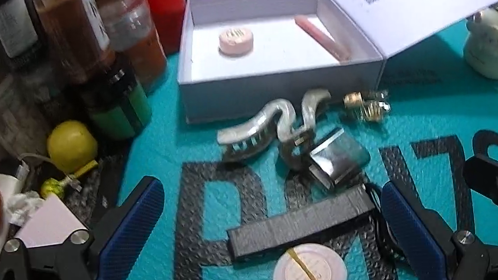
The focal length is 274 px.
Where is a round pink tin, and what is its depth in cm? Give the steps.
Position in the image: (236, 40)
Edge pixels: (219, 42), (253, 42)
Apparent size = 253 − 219 = 34 px
Real size ≈ 4.8 cm
Depth = focal length × real size / apparent size = 274 × 4.8 / 34 = 38.7 cm
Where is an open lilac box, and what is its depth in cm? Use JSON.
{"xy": [272, 83], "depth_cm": 27.6}
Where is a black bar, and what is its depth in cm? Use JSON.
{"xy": [302, 223], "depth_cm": 19.5}
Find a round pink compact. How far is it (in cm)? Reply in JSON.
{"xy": [309, 275], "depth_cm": 16.9}
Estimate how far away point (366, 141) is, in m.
0.274
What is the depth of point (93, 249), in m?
0.060
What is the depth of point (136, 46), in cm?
28.9
